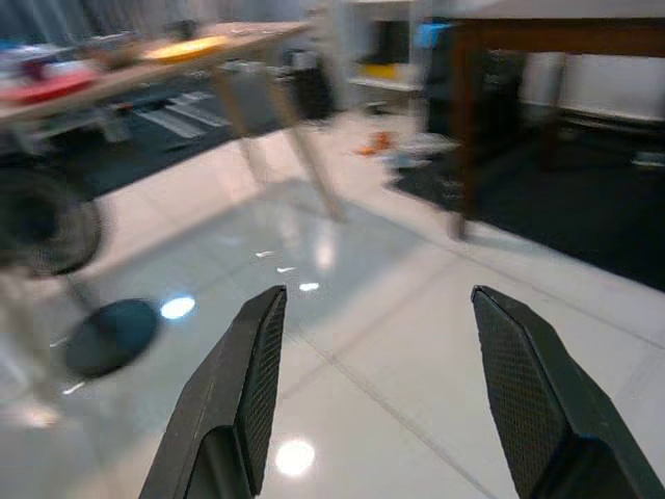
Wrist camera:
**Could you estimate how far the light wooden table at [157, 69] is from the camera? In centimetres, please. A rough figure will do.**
Maybe 100 centimetres.

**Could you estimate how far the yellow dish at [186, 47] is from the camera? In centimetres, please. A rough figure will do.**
Maybe 108 centimetres.

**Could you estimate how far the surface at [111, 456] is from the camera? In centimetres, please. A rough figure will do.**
Maybe 95 centimetres.

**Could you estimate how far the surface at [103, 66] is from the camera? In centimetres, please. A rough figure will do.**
Maybe 111 centimetres.

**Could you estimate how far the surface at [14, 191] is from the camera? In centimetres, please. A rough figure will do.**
Maybe 97 centimetres.

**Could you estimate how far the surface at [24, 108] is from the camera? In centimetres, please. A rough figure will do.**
Maybe 89 centimetres.

